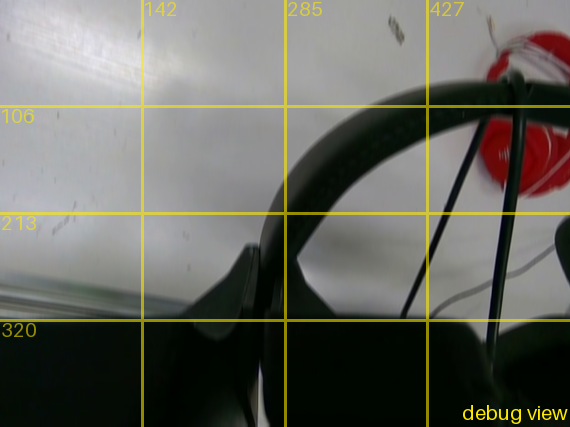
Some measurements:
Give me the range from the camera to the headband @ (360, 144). approx. 9.5 centimetres
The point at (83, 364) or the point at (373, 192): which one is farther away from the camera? the point at (373, 192)
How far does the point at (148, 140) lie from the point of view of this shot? approx. 37.3 centimetres
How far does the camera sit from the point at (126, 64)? approx. 34.6 centimetres
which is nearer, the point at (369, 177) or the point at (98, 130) the point at (98, 130)
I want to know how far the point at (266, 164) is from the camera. approx. 41.7 centimetres
